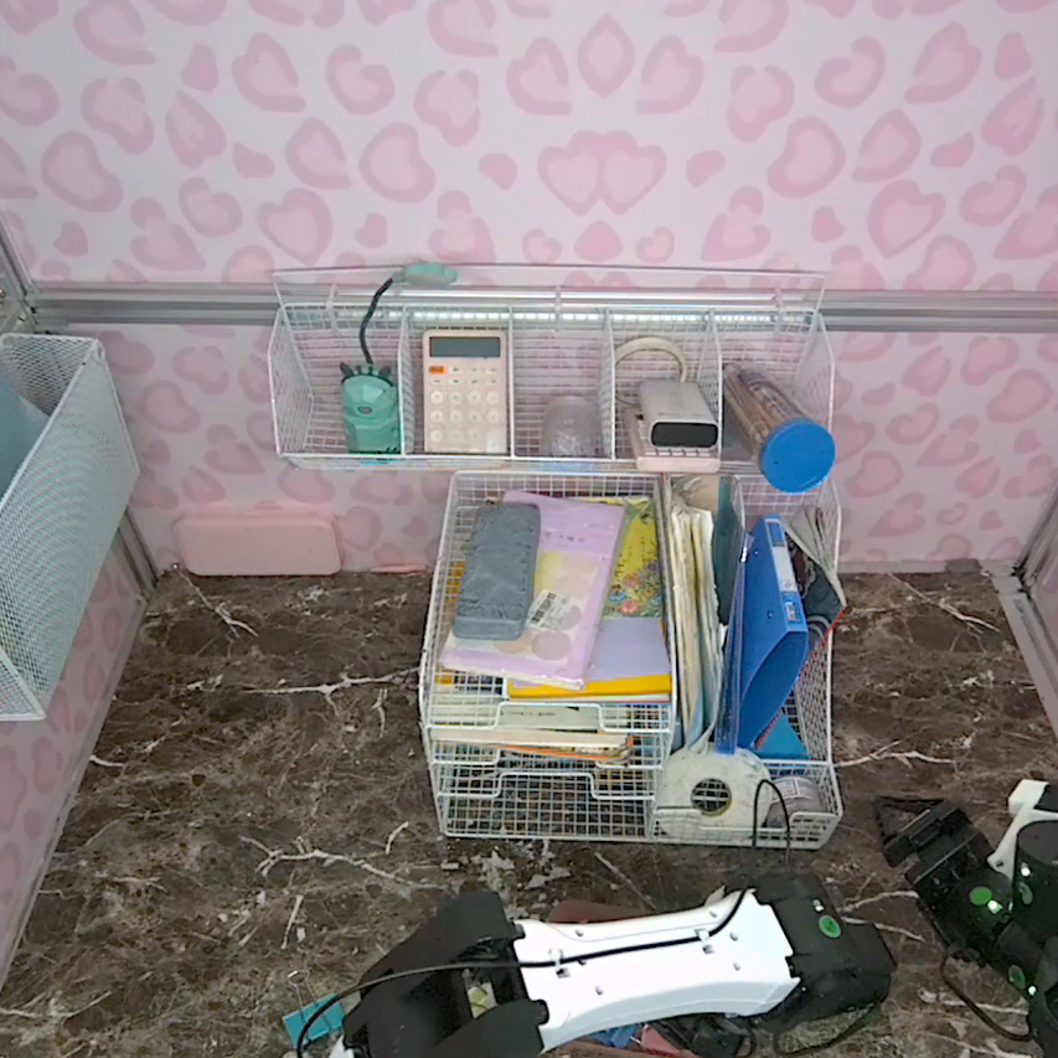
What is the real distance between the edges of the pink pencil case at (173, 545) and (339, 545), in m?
0.216
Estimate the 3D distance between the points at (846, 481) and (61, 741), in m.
1.001
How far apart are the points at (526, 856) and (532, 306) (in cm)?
56.7
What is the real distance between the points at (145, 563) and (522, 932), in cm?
92.8
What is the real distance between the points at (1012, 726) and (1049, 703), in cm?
7.8
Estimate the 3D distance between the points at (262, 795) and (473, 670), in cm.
32.3
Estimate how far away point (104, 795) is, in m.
1.022
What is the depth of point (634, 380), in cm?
101.5
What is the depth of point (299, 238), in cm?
93.5
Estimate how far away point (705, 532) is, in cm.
85.0
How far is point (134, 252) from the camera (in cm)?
93.9
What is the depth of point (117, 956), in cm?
91.1
